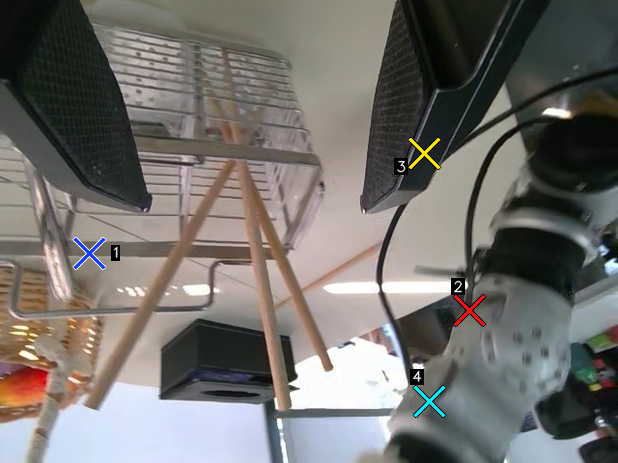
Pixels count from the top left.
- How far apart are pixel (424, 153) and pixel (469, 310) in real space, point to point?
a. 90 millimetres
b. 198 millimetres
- b
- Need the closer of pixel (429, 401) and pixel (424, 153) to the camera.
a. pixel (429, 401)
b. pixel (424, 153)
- b
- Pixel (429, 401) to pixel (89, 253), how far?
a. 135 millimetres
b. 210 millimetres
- b
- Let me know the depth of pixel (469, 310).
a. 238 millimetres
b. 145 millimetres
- a
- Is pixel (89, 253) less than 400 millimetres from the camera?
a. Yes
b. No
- a
